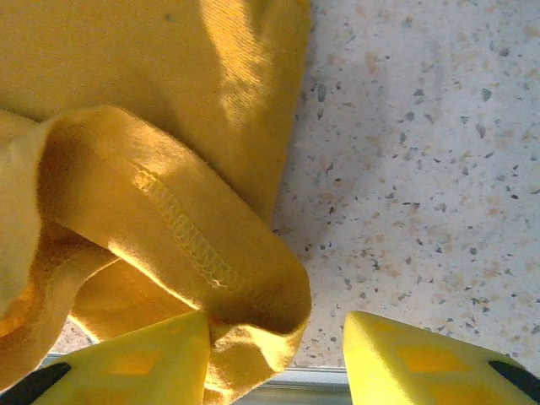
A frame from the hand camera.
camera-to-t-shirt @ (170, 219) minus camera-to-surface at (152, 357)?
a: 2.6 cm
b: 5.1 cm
a: 2.6 cm
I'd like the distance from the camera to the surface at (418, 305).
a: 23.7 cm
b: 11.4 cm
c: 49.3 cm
b: 11.4 cm
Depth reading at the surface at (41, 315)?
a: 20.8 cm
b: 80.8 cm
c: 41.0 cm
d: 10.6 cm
d: 10.6 cm
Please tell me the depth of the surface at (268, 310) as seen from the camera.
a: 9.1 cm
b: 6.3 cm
a: 9.1 cm
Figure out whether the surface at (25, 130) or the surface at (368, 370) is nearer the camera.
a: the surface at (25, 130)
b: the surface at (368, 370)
b: the surface at (368, 370)
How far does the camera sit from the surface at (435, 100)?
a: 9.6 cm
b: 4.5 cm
a: 9.6 cm
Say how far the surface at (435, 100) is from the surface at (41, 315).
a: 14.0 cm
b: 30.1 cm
a: 14.0 cm
